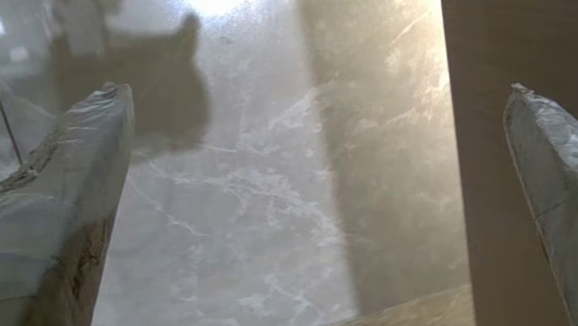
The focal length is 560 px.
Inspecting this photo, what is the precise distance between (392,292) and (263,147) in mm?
274

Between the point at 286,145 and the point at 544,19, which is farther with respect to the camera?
the point at 286,145

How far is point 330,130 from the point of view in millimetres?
658

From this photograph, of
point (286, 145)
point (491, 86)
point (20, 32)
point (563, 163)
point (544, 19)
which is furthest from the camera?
point (286, 145)

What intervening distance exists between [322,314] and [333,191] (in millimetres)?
170

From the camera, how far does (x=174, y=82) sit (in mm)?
600

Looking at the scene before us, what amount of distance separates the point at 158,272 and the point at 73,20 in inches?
12.00

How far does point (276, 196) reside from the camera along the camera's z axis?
668 mm

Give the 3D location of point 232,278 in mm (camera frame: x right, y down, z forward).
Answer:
(-71, 141, 689)

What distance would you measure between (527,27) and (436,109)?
35.9cm

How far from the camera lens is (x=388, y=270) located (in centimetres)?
73.8

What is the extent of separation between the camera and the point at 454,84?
0.44 meters

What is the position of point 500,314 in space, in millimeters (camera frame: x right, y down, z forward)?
(176, 125, 470)

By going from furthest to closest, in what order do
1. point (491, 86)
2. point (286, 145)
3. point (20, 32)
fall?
1. point (286, 145)
2. point (20, 32)
3. point (491, 86)

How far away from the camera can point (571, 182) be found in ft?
0.31

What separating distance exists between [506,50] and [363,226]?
0.39 m

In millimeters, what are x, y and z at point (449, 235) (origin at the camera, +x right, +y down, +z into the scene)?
(212, 96, 745)

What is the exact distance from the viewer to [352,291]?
734 mm

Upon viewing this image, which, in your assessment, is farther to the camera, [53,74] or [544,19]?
[53,74]

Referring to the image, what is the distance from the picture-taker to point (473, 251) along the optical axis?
0.49m

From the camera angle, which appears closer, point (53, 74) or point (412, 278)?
point (53, 74)

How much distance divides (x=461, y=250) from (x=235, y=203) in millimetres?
318

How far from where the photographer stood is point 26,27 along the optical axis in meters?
0.55
